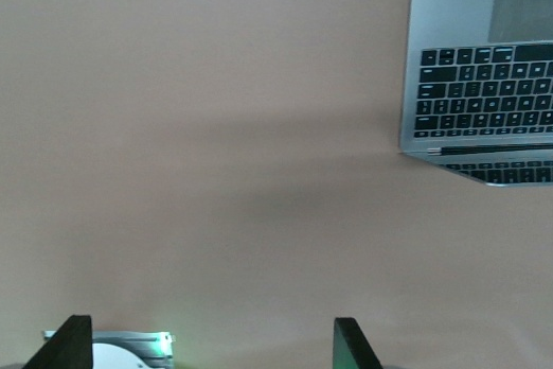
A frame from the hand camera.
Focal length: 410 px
Distance between end-effector fingertips and the laptop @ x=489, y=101?
Options: 88 centimetres | 44 centimetres | 22 centimetres | 178 centimetres
Answer: 44 centimetres
